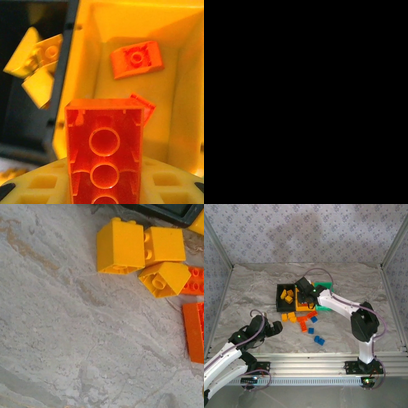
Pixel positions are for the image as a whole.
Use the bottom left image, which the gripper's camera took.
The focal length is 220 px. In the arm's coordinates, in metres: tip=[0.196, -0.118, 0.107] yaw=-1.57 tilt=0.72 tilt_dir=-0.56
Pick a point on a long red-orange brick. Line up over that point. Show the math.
Long red-orange brick: at (203, 331)
Where the gripper would land: (43, 359)
Offset right in the image ~ 0.164 m
Offset up in the image ~ 0.023 m
Image right, in the arm's axes = (cos(yaw), sin(yaw)) = (cos(-1.57), sin(-1.57)) = (0.001, -1.000)
Image up, in the arm's axes = (-sin(yaw), cos(yaw)) = (1.000, 0.001)
Move = offset right * image right + offset up * image up = 0.164 * (0.001, -1.000) + 0.023 * (1.000, 0.001) = (0.023, -0.164) m
Goal = tip + move = (0.196, -0.118) + (0.023, -0.164) = (0.219, -0.282) m
Distance to move = sqrt(0.023**2 + (-0.164)**2) = 0.166 m
Lined up already (within 0.02 m)? 0.166 >= 0.02, so no
